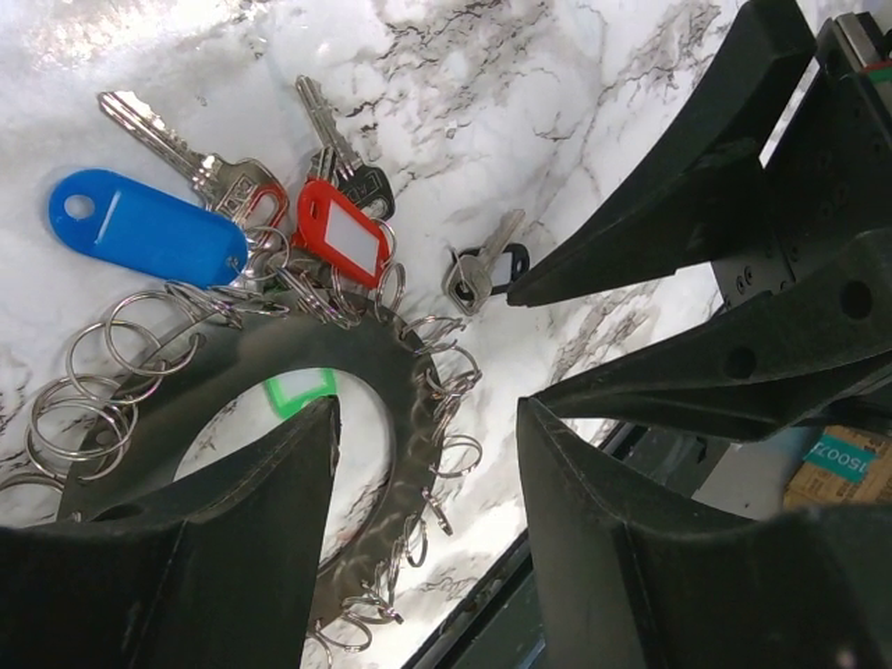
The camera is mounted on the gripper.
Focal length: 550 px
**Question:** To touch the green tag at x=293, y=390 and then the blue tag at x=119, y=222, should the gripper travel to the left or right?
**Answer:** left

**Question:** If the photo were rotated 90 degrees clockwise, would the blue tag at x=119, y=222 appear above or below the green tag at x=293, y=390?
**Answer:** above

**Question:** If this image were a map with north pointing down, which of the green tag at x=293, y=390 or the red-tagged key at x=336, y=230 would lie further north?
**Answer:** the green tag

